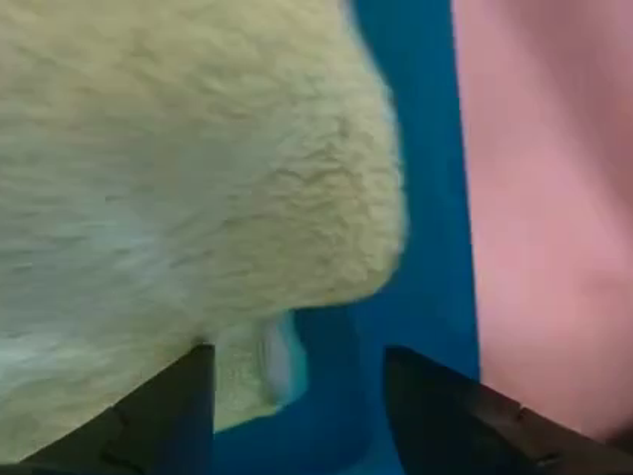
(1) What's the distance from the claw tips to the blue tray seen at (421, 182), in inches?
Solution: 2.5 in
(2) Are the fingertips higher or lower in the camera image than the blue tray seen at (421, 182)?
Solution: lower
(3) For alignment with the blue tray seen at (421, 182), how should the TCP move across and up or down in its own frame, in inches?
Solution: 1.4 in right and 1.3 in up
